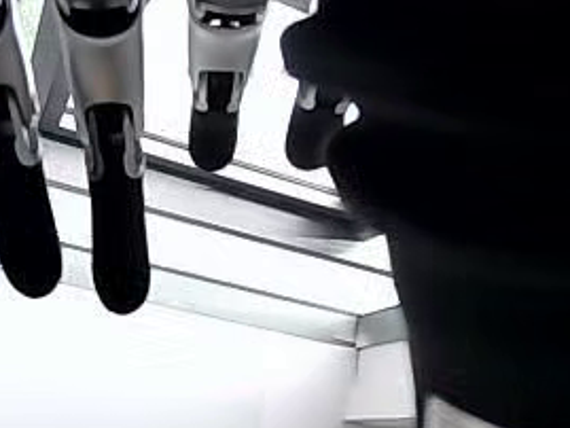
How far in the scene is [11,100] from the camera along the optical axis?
13.3 cm

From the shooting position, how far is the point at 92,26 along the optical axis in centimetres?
12.4

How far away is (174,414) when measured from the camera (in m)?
2.944

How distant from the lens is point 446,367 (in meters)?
0.071

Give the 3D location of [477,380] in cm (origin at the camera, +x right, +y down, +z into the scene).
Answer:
(1.9, 1.7, 6.8)

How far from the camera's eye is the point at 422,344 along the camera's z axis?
7.5 centimetres

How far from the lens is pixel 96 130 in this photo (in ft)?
0.471

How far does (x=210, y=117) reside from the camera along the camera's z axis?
163mm

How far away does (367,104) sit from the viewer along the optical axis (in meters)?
0.069

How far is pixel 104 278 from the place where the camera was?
6.00 inches
